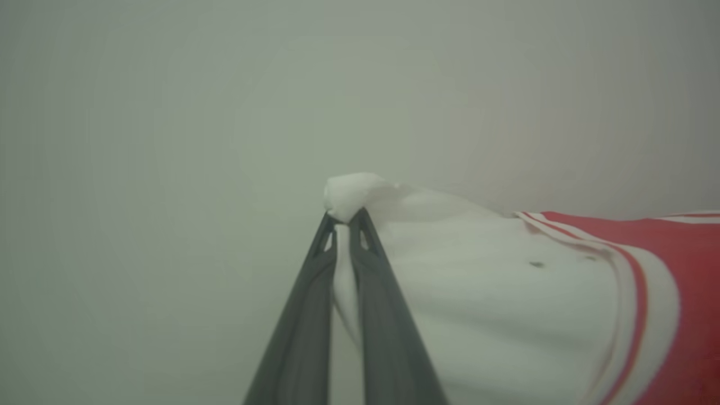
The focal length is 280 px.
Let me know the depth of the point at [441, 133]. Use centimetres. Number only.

20.1

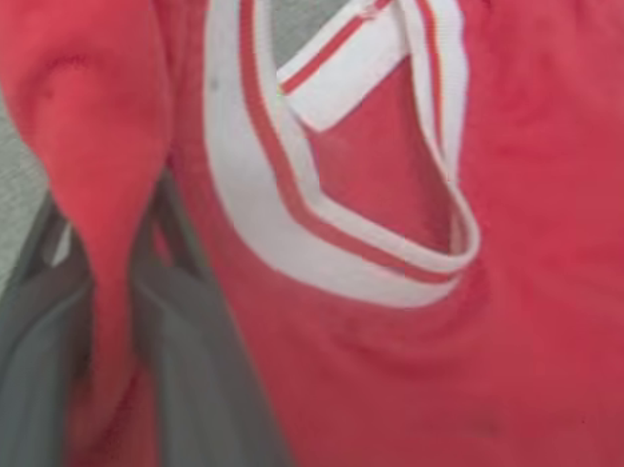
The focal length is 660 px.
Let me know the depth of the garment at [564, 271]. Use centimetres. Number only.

17.8

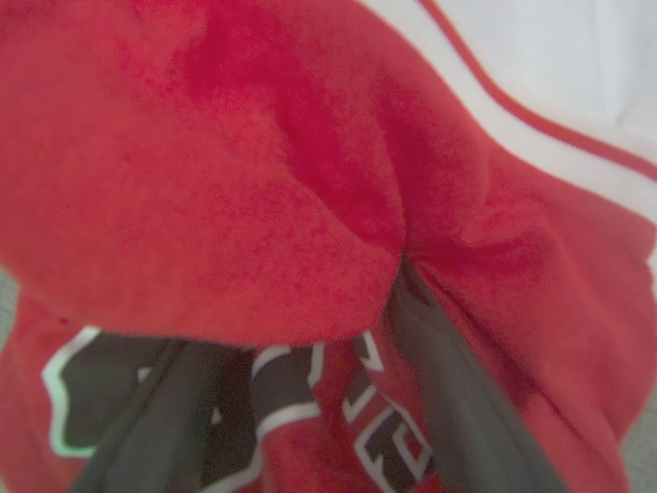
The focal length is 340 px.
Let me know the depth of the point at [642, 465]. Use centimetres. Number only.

9.6

